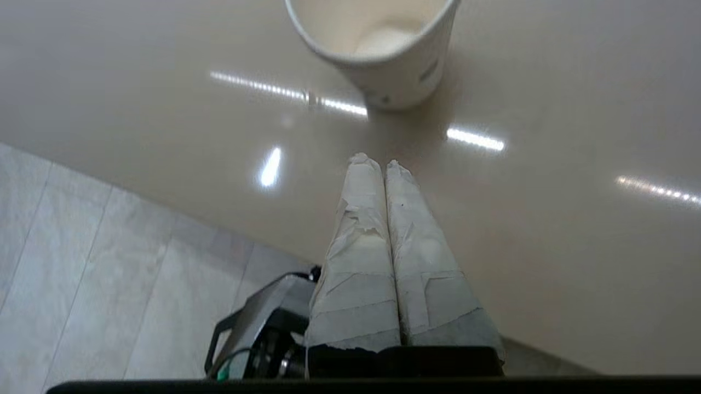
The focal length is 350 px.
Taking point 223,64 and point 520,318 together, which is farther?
point 223,64

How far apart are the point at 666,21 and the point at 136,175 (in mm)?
340

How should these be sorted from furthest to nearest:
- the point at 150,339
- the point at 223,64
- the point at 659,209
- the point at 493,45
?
the point at 150,339
the point at 223,64
the point at 493,45
the point at 659,209

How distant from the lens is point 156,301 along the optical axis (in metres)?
1.334

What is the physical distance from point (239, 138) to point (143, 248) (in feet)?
4.486

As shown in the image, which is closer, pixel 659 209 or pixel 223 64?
pixel 659 209

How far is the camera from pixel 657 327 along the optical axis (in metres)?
0.169

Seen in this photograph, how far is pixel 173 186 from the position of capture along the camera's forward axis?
0.825 ft

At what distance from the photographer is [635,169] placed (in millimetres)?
179

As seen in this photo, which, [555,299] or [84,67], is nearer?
[555,299]

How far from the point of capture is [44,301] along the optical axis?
1.486 m

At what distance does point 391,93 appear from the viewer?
17.5 cm

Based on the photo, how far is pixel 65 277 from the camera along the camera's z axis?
146.3 centimetres

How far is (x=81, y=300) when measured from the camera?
1431 millimetres

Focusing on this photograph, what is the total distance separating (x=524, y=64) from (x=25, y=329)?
2088mm

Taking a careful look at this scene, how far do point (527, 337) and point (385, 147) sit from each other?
0.422 feet

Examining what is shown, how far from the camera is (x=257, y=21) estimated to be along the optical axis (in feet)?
0.816

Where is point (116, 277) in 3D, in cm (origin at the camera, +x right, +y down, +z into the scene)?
(-93.1, 31.7, 139.3)

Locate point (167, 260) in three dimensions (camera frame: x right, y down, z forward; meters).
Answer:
(-0.700, 0.240, 1.336)

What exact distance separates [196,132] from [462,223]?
0.622ft

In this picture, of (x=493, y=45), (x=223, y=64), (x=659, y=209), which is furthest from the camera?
(x=223, y=64)

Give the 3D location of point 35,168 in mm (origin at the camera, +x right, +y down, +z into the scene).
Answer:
(-1395, -124, 1553)

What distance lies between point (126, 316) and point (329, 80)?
4.983 ft
